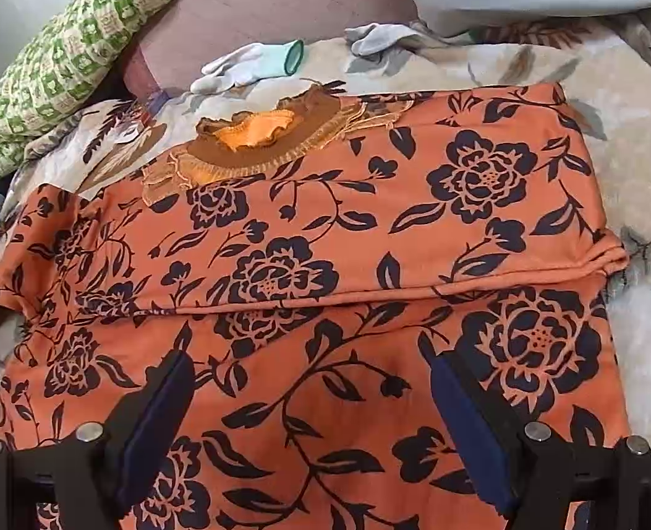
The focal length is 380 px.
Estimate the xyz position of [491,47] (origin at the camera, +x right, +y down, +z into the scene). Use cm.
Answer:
(16.2, -20.5, 29.6)

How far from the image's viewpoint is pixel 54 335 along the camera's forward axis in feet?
0.917

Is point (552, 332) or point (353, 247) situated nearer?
point (552, 332)

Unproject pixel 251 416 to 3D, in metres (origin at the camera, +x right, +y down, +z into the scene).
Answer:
(-0.036, 0.075, 0.174)

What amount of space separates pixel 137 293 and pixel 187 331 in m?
0.065

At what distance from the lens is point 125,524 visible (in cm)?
15.8

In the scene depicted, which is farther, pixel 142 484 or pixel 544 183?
pixel 544 183

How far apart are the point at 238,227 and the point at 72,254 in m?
0.210

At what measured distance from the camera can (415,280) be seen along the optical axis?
0.203 m

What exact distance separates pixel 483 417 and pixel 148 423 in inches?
3.12

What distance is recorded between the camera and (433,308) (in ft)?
0.639

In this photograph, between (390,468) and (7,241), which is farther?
(7,241)

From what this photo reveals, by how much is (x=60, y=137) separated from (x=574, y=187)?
742mm

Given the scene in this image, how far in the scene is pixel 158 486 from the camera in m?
0.163

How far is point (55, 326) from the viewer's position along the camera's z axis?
28.6cm

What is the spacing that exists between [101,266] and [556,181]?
364 mm

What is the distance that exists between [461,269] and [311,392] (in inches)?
3.97

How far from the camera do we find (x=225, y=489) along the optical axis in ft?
0.506

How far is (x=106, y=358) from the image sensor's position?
0.792ft

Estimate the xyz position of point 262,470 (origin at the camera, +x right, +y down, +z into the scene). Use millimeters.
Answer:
(-28, 96, 156)

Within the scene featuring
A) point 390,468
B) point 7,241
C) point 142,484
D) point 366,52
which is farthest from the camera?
point 7,241

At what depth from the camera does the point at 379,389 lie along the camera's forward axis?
16.9cm

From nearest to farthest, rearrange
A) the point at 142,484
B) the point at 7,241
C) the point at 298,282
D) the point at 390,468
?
the point at 142,484 < the point at 390,468 < the point at 298,282 < the point at 7,241
